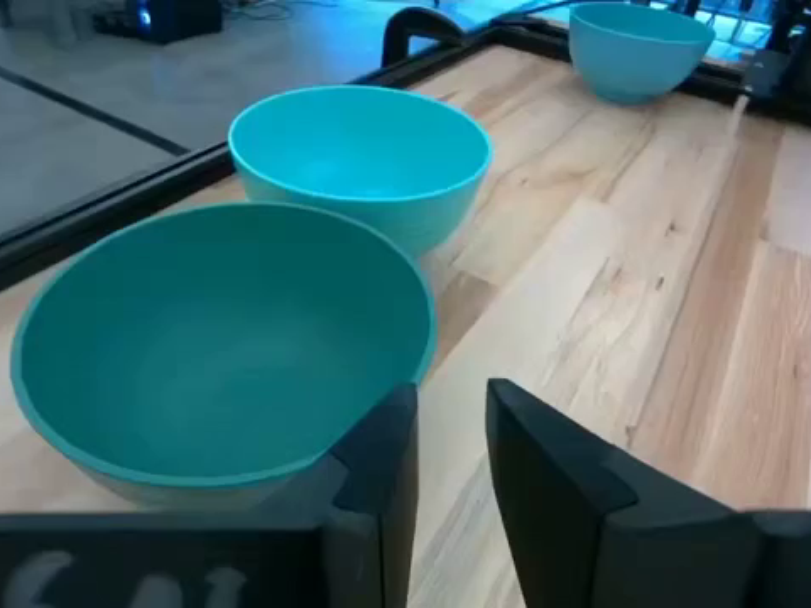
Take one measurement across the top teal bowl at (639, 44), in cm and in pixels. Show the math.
True span ≈ 13.2 cm
Edges: (570, 45), (697, 64)
Span in pixels = sqrt((697 - 570)^2 + (64 - 45)^2) = 128 px
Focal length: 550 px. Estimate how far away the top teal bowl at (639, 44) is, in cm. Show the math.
Distance = focal length * true span / span in pixels = 550 * 13.2 / 128 = 56.7 cm
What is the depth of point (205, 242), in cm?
26.0
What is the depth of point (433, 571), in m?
0.208
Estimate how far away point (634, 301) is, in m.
0.342
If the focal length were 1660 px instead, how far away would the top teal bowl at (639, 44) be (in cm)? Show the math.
Distance = focal length * true span / span in pixels = 1660 * 13.2 / 128 = 171.2 cm
